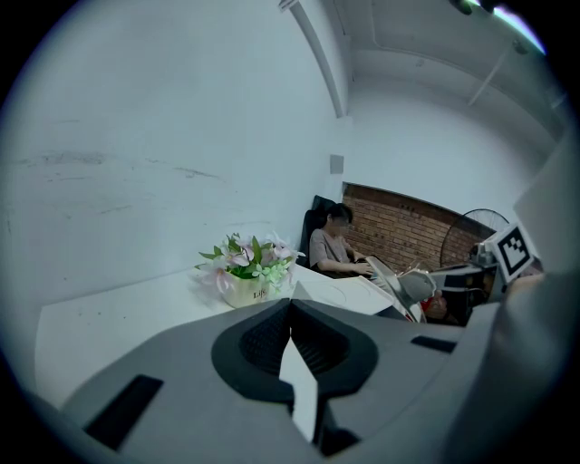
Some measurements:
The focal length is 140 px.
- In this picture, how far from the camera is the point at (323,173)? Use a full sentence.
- The picture puts the point at (323,173) at a depth of 129.7 cm.
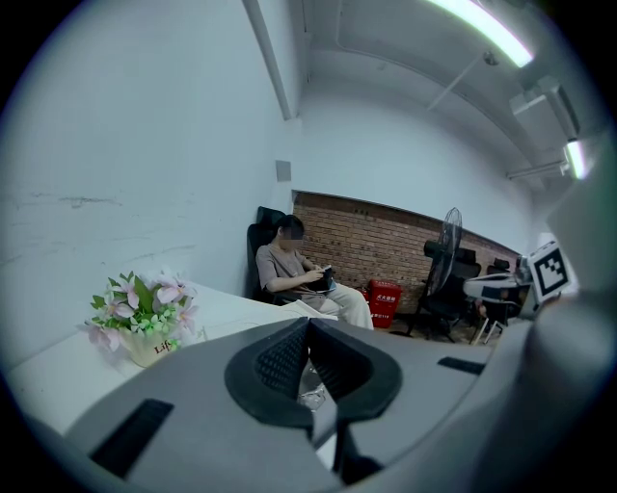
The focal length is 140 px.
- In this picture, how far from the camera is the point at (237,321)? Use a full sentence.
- The picture puts the point at (237,321) at a depth of 26.4 cm.
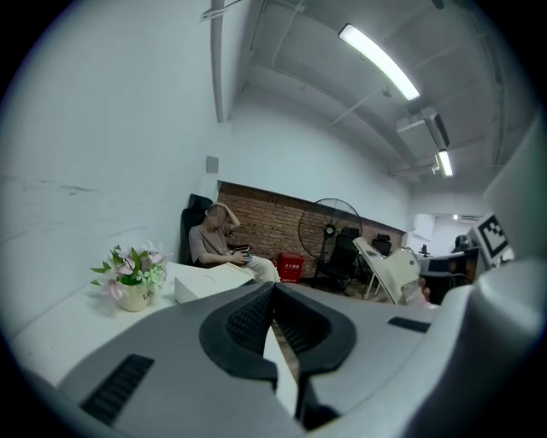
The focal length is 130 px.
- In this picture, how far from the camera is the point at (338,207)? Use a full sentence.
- The picture puts the point at (338,207) at a depth of 155.3 cm.
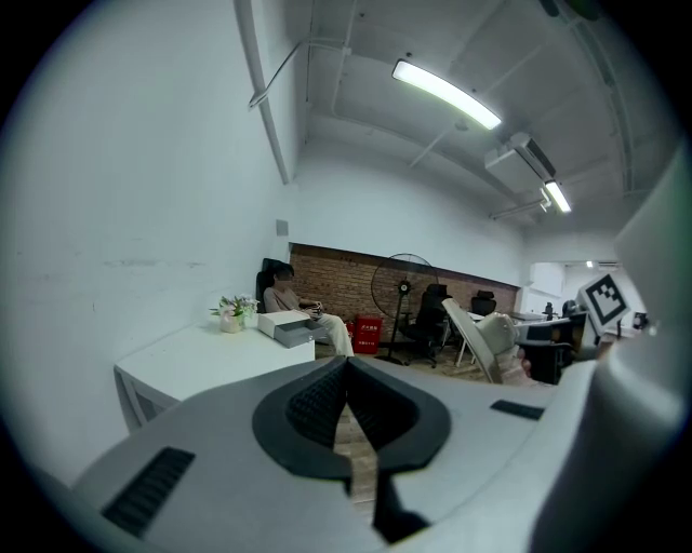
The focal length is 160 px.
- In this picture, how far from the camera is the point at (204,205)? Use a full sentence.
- The picture puts the point at (204,205) at a depth of 60.1 cm.
